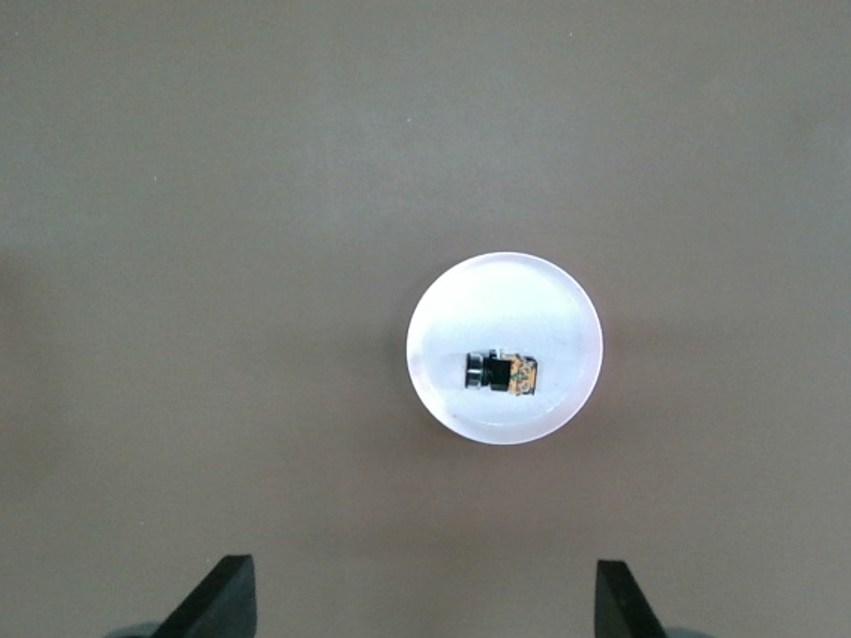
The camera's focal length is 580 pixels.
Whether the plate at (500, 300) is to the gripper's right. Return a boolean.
True
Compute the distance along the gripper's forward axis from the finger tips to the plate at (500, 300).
About 40.0 centimeters.
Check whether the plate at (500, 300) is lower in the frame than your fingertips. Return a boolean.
False.
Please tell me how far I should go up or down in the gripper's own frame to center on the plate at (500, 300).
7.3 centimeters up.
